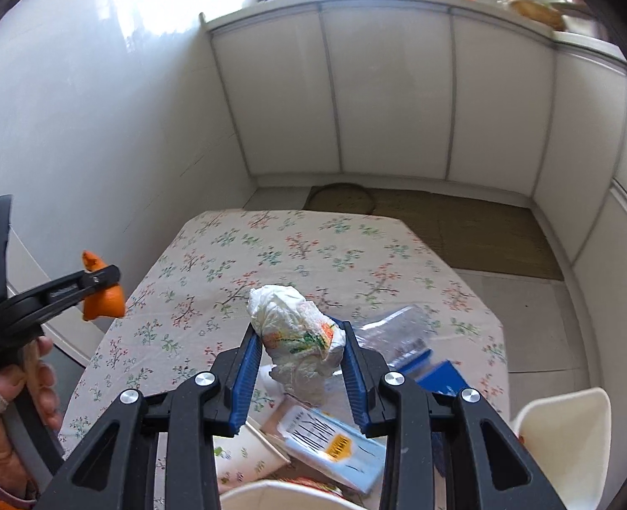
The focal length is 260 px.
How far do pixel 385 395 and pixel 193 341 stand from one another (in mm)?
318

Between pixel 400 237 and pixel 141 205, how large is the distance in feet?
1.97

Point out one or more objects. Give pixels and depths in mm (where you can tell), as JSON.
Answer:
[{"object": "clear plastic bag", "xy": [393, 329]}, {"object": "paper cup", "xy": [246, 455], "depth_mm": 170}, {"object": "light blue packet", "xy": [330, 447], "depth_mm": 183}, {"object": "blue box", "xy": [439, 377], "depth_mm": 207}, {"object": "white chair", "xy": [565, 442]}]

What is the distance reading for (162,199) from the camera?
2.013 ft

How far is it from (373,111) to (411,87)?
6.21 inches

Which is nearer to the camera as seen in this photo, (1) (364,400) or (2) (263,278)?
(1) (364,400)

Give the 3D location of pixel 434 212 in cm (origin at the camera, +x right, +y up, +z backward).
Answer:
(43.2, 15.6, -85.0)

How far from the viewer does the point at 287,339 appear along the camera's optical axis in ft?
0.33

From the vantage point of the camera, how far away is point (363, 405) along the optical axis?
0.219 feet

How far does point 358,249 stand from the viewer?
392 mm

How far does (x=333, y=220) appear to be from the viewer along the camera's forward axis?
0.44 m

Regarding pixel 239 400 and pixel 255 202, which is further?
pixel 255 202

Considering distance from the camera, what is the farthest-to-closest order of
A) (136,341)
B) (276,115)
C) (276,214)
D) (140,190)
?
(276,115), (140,190), (276,214), (136,341)

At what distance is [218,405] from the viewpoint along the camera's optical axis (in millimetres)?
65

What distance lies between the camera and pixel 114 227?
1.533 ft

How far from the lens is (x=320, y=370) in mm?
99

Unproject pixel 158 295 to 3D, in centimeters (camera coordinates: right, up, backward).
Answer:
(-25.8, -6.5, -37.4)

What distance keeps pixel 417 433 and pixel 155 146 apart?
75.4cm
